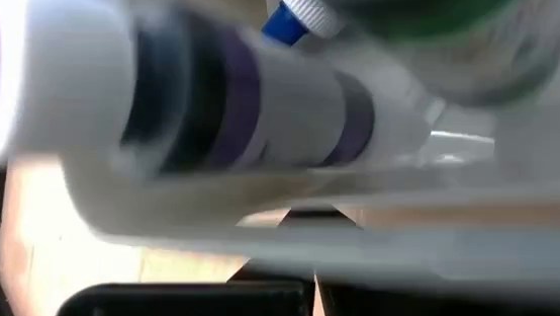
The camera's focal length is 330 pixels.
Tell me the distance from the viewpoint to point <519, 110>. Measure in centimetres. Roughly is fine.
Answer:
11cm
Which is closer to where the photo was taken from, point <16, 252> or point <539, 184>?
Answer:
Point <539, 184>
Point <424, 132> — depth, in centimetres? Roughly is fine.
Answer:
12cm
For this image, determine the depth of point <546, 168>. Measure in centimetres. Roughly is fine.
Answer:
10cm
